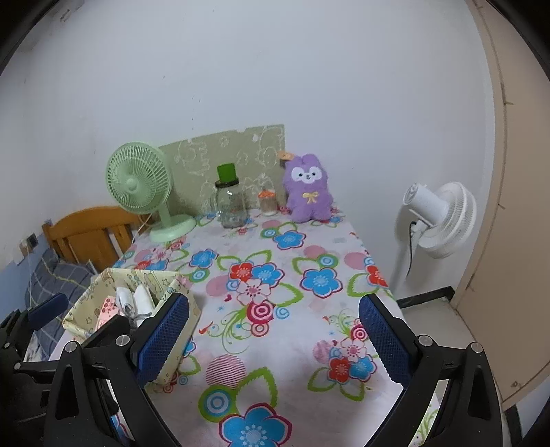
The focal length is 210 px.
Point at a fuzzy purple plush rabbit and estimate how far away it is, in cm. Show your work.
Pixel: (304, 180)
Opposite edges: (287, 191), (327, 185)
Size in pixels = sqrt((327 - 287)^2 + (191 - 185)^2) = 40 px
True size ≈ 12.3 cm
Distance = focal length * true size / size in pixels = 210 * 12.3 / 40 = 64.6 cm
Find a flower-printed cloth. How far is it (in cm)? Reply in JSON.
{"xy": [279, 363], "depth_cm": 25.4}
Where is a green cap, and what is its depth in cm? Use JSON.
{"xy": [226, 171], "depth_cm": 56.3}
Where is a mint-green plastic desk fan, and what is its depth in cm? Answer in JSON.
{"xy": [138, 177], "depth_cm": 46.3}
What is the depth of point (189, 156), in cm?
66.3
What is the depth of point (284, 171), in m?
0.696
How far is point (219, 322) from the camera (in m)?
0.329
